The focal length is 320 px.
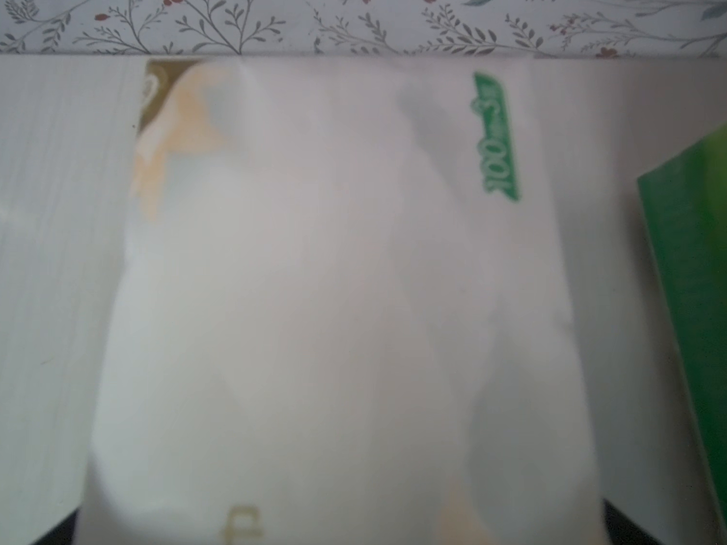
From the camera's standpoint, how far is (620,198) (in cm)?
12.7

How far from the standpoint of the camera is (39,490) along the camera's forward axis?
0.095 meters

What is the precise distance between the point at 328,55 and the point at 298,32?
0.026 m

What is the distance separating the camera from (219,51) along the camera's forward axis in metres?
0.209

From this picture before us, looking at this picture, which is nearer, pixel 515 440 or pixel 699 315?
pixel 515 440

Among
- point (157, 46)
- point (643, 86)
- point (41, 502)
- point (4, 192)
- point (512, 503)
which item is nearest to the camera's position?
point (512, 503)

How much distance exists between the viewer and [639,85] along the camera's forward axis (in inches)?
5.48

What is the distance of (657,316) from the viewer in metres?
0.118

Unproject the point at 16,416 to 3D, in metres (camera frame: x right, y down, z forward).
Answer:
(-0.112, 0.043, 0.099)

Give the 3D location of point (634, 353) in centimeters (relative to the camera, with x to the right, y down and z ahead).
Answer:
(9.1, 2.5, 11.5)

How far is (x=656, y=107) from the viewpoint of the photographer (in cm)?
13.7

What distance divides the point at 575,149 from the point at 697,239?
4.9cm

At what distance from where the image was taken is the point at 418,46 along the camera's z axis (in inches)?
8.62

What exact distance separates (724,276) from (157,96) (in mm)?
145

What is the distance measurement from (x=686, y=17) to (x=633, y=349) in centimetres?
26.1

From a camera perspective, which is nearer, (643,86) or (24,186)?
(24,186)

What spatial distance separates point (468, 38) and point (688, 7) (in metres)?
0.159

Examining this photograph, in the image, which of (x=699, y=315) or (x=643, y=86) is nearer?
(x=699, y=315)

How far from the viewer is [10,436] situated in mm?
97

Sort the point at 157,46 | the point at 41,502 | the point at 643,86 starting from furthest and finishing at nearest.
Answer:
the point at 157,46 → the point at 643,86 → the point at 41,502

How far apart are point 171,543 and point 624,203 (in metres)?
0.161

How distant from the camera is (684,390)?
11.3cm

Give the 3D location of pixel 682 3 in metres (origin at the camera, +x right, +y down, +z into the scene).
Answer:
(0.224, -0.178, 0.238)
